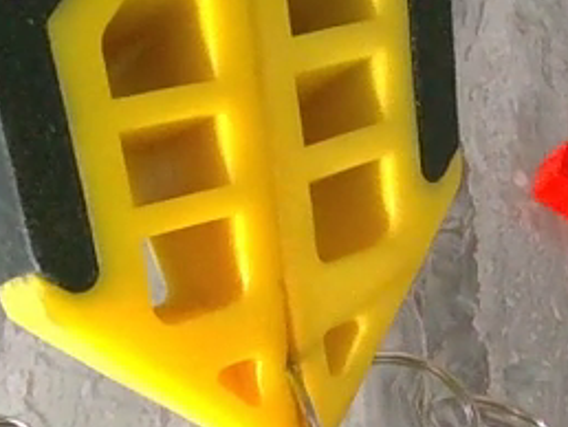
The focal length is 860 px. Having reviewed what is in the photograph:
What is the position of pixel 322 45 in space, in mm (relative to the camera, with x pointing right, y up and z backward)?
(4, 17, -88)

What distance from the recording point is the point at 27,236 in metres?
0.078

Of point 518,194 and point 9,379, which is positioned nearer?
point 9,379

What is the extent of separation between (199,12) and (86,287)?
0.093 ft

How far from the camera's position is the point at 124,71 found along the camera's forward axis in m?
0.091

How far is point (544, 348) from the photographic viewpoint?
47.0 centimetres

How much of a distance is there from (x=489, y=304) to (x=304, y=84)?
0.399 meters

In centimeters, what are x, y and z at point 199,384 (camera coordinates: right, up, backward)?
(-0.9, -1.8, -9.1)

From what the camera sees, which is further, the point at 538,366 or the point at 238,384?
the point at 538,366

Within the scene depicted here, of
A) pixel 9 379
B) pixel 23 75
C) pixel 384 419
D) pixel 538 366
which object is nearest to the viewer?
pixel 23 75

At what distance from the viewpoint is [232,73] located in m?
0.084

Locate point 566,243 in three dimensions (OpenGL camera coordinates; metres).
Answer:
(0.168, -0.017, -0.506)

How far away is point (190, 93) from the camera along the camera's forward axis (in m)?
0.083

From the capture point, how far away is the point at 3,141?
0.076m

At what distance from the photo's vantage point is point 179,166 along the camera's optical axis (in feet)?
0.298

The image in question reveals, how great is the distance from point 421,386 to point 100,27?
1.249ft

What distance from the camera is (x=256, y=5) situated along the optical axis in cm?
8.3

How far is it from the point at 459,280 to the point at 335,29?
397 mm

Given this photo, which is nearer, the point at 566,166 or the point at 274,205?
the point at 274,205

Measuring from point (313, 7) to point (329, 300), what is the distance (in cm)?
3.3

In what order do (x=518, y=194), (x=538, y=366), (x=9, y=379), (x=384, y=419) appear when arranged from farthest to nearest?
(x=518, y=194)
(x=538, y=366)
(x=384, y=419)
(x=9, y=379)

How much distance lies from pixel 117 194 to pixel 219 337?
0.064 ft

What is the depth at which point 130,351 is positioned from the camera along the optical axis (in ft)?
0.282
